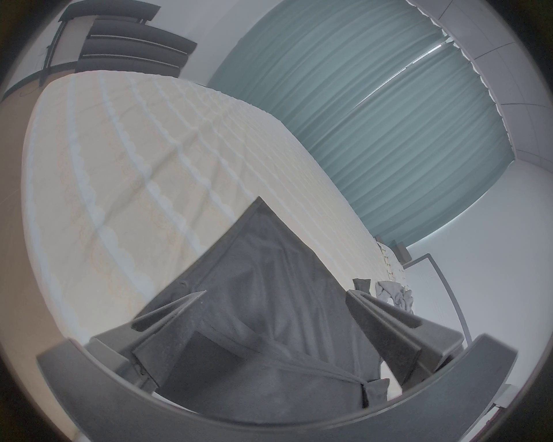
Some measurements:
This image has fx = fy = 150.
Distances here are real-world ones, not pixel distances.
Say how far the spot at (183, 175) is from the spot at (363, 213).
69.3 inches
hey which is further back, the spot at (202, 285) or the spot at (183, 175)
The spot at (183, 175)
In this picture, how far from the camera is the spot at (241, 342)?
4.9 inches
depth from camera for the spot at (175, 102)
10.6 inches
